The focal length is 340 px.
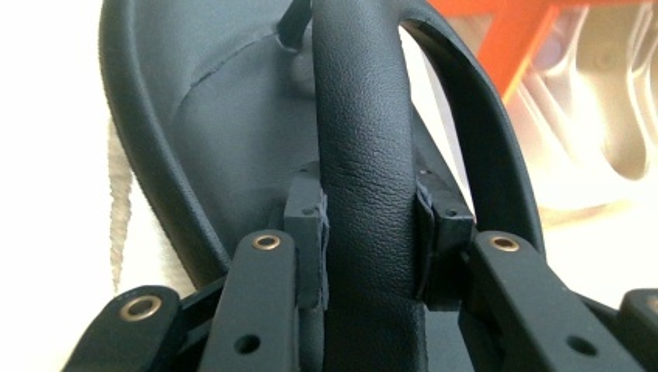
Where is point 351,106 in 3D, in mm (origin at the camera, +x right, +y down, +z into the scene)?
(5, -19, 78)

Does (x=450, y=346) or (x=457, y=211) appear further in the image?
(x=450, y=346)

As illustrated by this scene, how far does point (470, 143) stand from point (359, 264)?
0.060m

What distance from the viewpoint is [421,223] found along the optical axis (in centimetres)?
8.0

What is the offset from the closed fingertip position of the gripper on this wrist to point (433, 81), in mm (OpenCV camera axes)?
(64, -77, 127)

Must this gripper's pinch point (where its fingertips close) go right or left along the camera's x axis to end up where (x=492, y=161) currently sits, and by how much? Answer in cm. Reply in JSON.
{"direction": "right", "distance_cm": 4.1}

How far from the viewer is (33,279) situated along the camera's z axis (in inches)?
4.76

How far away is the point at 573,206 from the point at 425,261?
0.199 meters

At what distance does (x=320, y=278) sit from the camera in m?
0.076

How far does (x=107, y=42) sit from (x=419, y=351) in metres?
0.111

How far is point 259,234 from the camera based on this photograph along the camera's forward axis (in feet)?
0.236

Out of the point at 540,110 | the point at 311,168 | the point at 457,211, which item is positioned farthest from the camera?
the point at 540,110

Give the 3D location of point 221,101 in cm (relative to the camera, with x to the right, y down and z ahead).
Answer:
(-3.2, -2.5, 9.8)

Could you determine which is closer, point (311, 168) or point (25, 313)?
point (311, 168)

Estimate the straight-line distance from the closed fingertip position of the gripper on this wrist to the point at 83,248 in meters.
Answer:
0.109

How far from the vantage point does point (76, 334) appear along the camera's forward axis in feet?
0.401

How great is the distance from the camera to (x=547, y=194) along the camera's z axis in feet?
0.712

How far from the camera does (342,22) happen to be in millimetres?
81

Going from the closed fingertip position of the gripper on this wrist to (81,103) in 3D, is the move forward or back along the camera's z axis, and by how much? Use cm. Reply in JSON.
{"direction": "forward", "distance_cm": 3.1}

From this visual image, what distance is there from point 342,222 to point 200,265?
0.120 feet

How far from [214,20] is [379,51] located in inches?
2.23

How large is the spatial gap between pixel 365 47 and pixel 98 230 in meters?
0.125

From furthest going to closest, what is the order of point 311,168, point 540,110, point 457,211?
point 540,110, point 311,168, point 457,211

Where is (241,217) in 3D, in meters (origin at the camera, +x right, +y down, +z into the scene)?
(-0.023, 0.008, 0.089)

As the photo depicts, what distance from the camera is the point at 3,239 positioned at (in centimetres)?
12.0

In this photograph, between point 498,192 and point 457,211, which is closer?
point 457,211

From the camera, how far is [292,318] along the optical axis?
52 millimetres
